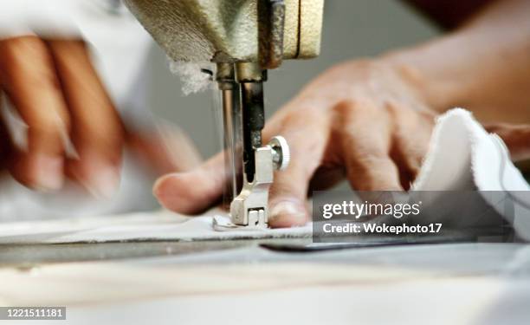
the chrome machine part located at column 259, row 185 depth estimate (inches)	17.7
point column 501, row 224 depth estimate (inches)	17.8
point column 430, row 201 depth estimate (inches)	18.0
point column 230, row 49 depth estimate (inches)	17.4
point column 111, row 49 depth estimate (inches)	25.2
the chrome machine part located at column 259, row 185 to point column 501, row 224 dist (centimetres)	8.9
